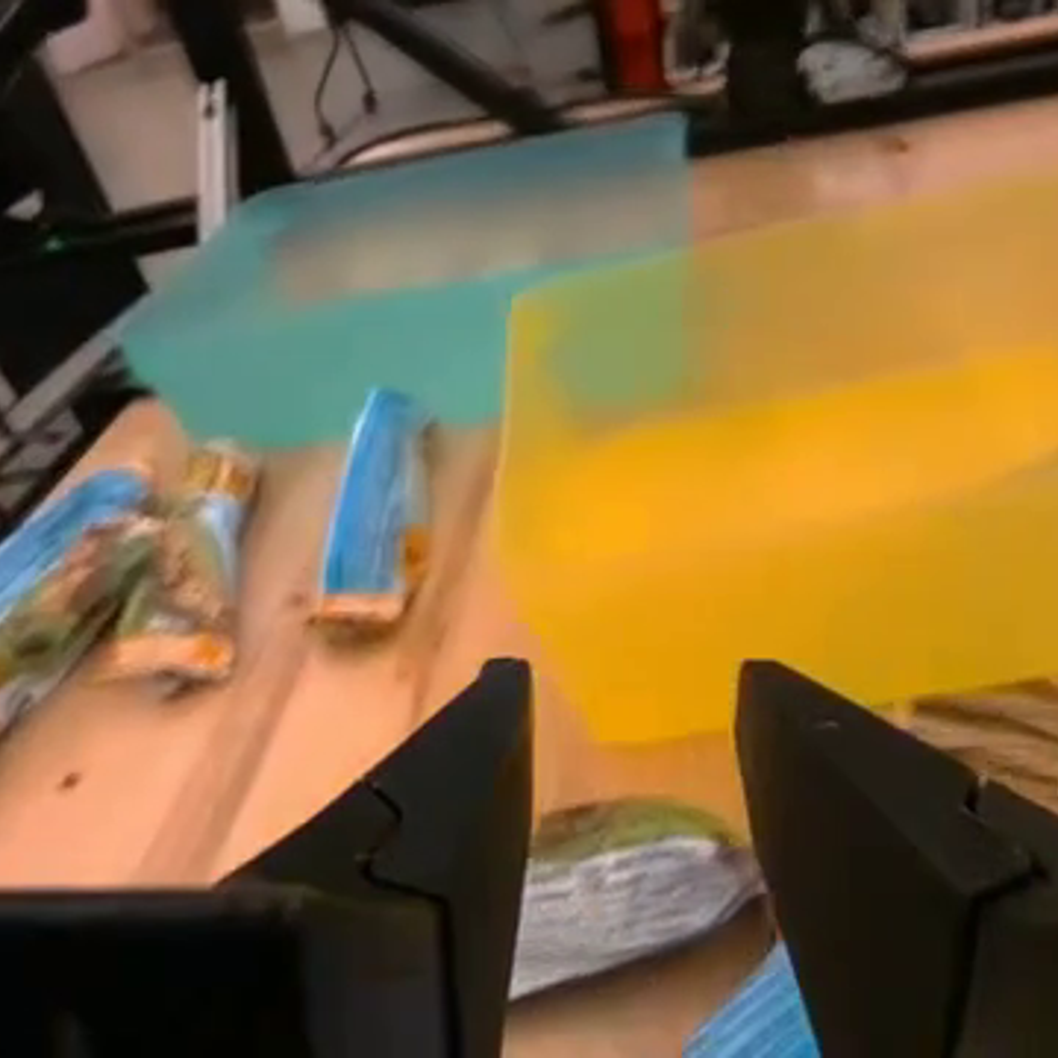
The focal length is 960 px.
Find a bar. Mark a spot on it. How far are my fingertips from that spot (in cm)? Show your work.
Where the fingertips would meet: pixel (638, 697), depth ≈ 10.9 cm
Bar: pixel (612, 880), depth ≈ 20.9 cm
Forward = object depth - fingertip depth = 20.9 - 10.9 = 10.0 cm
Right of the fingertips ≈ 0.4 cm
Down from the fingertips ≈ 5.7 cm
Distance = sqrt(forward^2 + right^2 + down^2) = sqrt(10.0^2 + 0.4^2 + 5.7^2) = 11.5 cm
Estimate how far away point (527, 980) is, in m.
0.21
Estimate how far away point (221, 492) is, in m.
0.38
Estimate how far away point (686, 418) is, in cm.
38.5
